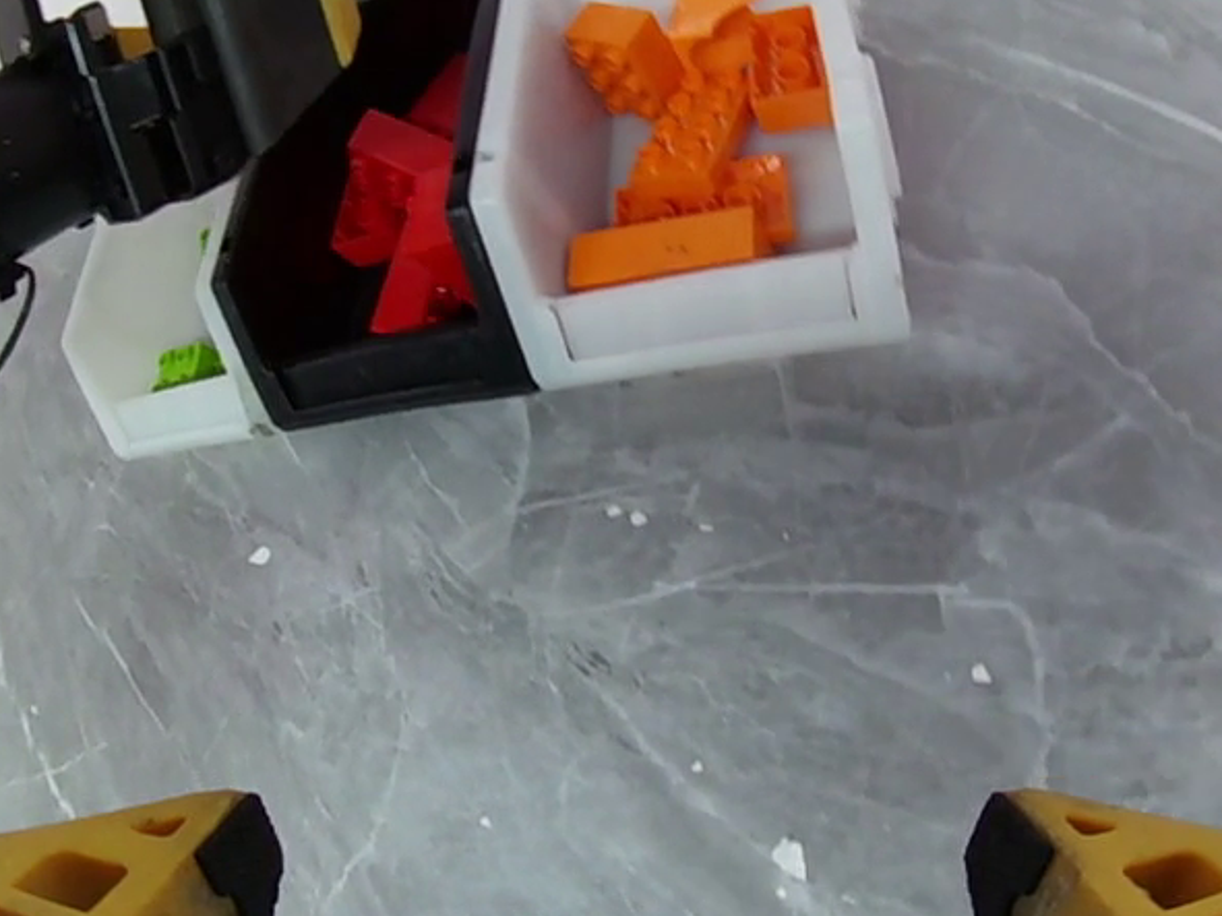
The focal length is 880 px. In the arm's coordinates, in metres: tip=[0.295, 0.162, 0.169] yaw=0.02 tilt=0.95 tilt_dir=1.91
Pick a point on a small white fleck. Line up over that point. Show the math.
Small white fleck: at (790, 855)
Spot straight below the gripper: (855, 793)
Offset right in the image ≈ -0.019 m
Offset up in the image ≈ -0.018 m
Image right, in the arm's axes = (cos(yaw), sin(yaw)) = (cos(0.02), sin(0.02)) = (1.000, 0.020)
Image up, in the arm's axes = (-sin(yaw), cos(yaw)) = (-0.020, 1.000)
Move = offset right × image right + offset up × image up = -0.019 × (1.000, 0.020) + (-0.018) × (-0.020, 1.000) = (-0.019, -0.018) m
New position = tip + move = (0.295, 0.162) + (-0.019, -0.018) = (0.276, 0.144) m
Length of the move = √((-0.019)² + (-0.018)²) = 0.026 m
Already lined up (within 0.02 m)? 0.026 ≥ 0.02, so no
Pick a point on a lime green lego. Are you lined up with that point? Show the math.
Lime green lego: at (182, 360)
Spot straight below the gripper: (855, 793)
Offset right in the image ≈ -0.293 m
Offset up in the image ≈ 0.191 m
Image right, in the arm's axes = (cos(yaw), sin(yaw)) = (cos(0.02), sin(0.02)) = (1.000, 0.020)
Image up, in the arm's axes = (-sin(yaw), cos(yaw)) = (-0.020, 1.000)
Move = offset right × image right + offset up × image up = -0.293 × (1.000, 0.020) + 0.191 × (-0.020, 1.000) = (-0.297, 0.185) m
New position = tip + move = (0.295, 0.162) + (-0.297, 0.185) = (-0.002, 0.347) m
Length of the move = √((-0.297)² + 0.185²) = 0.350 m
Lined up (within 0.02 m)? 0.350 ≥ 0.02, so no
